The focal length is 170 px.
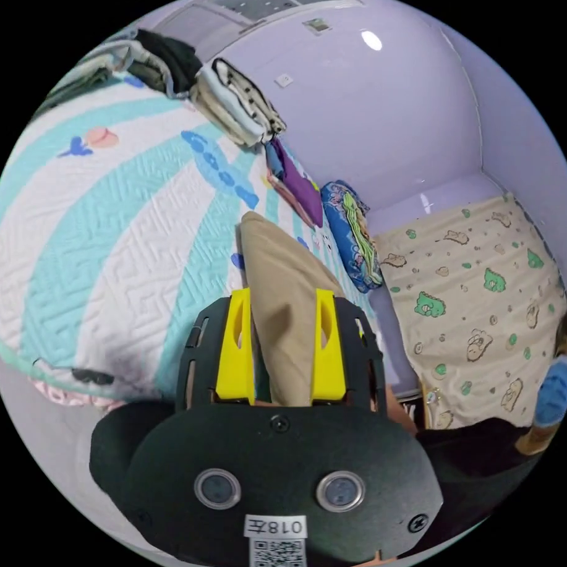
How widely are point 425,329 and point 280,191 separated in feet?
4.49

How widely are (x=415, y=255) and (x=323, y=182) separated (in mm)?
1137

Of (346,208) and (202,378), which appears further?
(346,208)

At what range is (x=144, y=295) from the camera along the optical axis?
0.13 metres

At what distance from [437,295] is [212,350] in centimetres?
159.5

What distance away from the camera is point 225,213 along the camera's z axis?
0.30 meters

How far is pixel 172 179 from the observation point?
0.666 ft

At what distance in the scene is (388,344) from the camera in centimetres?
123.0

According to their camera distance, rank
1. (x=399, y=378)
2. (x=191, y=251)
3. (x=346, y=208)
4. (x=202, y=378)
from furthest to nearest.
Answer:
(x=346, y=208) > (x=399, y=378) > (x=191, y=251) > (x=202, y=378)

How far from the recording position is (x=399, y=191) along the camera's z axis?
1597 mm

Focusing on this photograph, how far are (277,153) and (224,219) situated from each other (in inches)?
21.04

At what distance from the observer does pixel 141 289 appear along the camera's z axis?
131 mm

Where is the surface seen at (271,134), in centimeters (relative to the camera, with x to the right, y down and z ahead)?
(-4.3, -50.1, 45.8)

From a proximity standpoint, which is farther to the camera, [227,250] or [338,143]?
[338,143]

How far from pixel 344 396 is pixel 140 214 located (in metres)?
0.24

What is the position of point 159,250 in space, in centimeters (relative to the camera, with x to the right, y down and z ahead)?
(-13.5, -3.7, 16.0)

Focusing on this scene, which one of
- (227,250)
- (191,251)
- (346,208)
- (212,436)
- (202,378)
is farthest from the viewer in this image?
(346,208)

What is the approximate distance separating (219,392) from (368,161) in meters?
2.00

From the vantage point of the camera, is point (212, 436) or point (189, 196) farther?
point (189, 196)

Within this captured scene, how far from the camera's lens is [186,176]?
23.3 centimetres

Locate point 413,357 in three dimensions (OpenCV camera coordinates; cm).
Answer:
(98.7, 55.0, 102.2)

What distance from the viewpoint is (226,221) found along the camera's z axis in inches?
11.38

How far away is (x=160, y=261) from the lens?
157 mm
